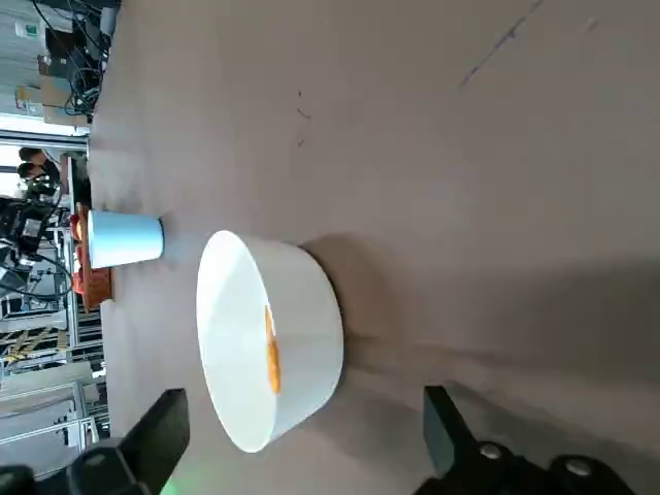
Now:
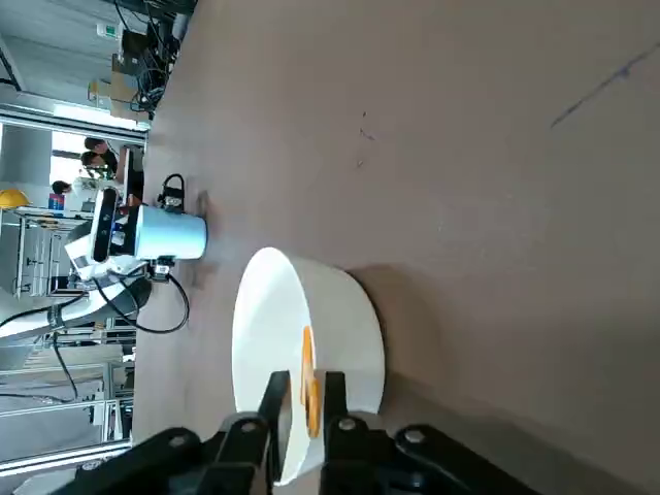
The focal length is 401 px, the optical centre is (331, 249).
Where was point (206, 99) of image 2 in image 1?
[145, 95]
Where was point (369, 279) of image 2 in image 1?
[321, 252]
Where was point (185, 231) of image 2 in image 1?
[139, 232]
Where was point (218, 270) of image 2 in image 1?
[178, 266]
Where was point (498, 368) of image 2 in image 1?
[438, 313]
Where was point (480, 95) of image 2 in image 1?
[399, 65]
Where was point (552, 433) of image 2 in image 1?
[486, 361]
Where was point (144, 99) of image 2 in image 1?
[80, 102]
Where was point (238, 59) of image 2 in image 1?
[173, 51]
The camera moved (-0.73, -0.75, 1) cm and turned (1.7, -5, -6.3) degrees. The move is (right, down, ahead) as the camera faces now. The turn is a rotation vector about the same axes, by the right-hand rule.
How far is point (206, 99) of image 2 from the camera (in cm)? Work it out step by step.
Match in image 1: (145, 95)
Lens distortion: small
With the camera's turn undone = (145, 95) rotated by (-1.7, 5, 6.3) degrees = (204, 97)
Disparity in x = 204 - 206 = -2 px, too small to triangulate
Estimated depth ~ 61.3 cm
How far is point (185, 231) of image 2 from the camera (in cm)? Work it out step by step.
Match in image 1: (139, 232)
Lens distortion: small
With the camera's turn undone = (139, 232) rotated by (-1.7, 5, 6.3) degrees = (183, 226)
Disparity in y = 226 - 231 = -5 px, too small to triangulate
Estimated depth ~ 52.8 cm
